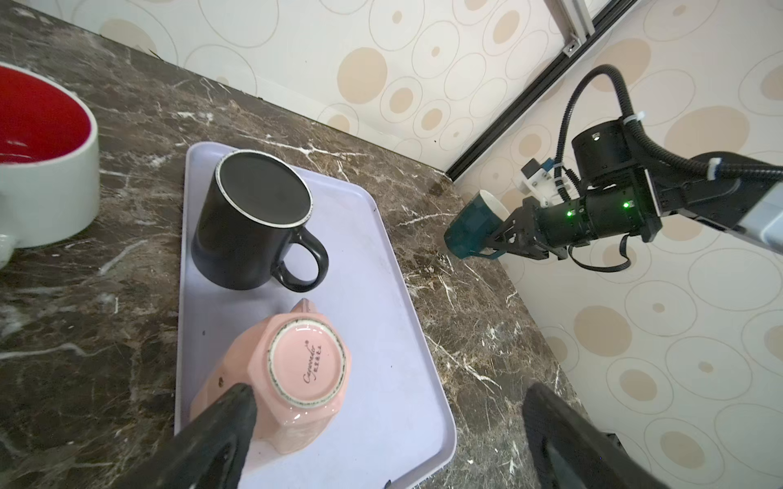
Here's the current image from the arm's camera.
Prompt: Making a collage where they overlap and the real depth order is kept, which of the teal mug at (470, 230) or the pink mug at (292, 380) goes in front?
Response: the pink mug

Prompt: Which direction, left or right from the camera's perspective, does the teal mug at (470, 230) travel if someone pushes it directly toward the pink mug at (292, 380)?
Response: left

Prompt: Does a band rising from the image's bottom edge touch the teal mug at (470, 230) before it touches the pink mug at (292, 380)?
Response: no

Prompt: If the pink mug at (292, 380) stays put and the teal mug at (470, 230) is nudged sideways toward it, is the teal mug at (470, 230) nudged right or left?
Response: left

